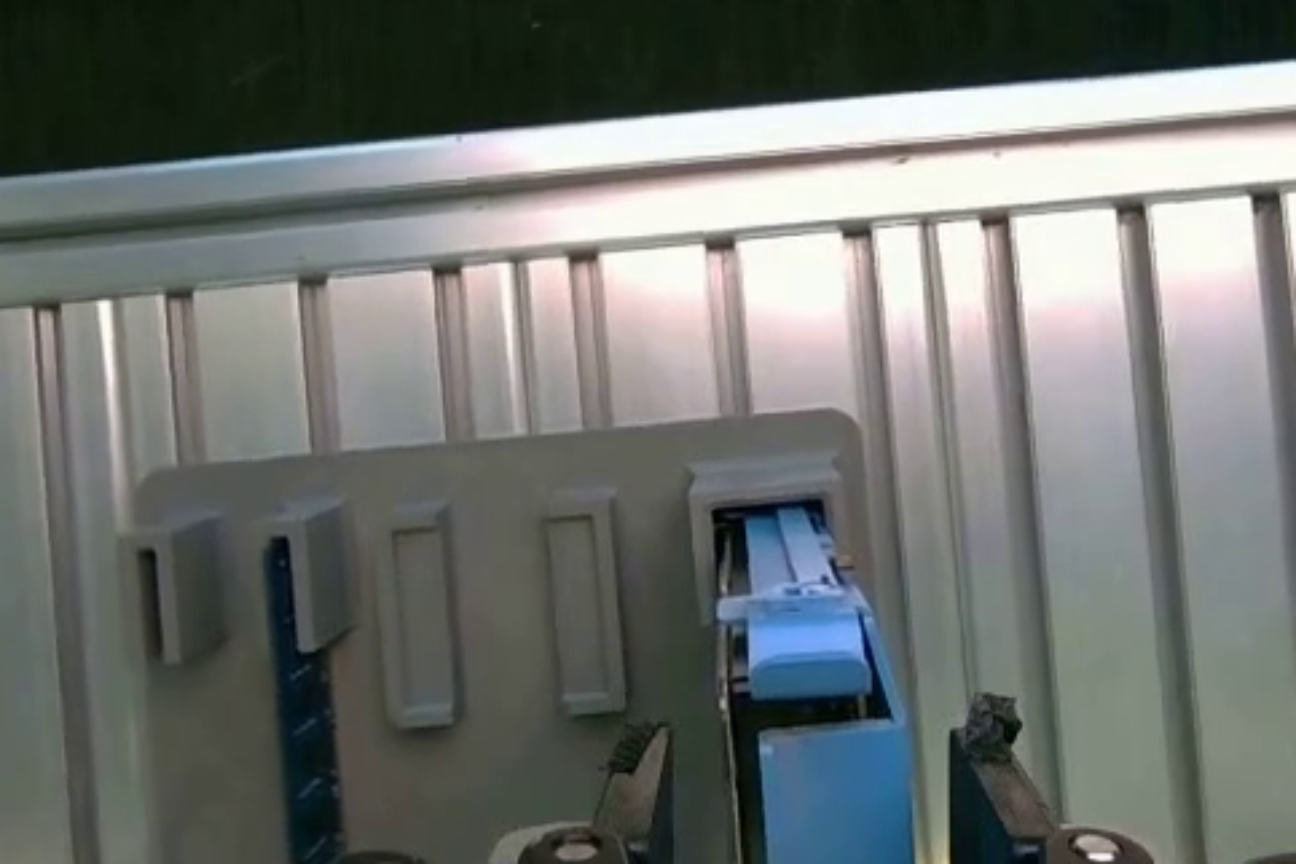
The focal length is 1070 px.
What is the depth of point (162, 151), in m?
1.135
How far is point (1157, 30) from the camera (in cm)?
113.4
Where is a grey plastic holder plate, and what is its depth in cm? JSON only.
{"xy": [516, 607], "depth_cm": 29.5}
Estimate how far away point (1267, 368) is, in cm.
30.6
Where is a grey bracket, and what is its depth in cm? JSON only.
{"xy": [175, 554], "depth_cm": 27.7}
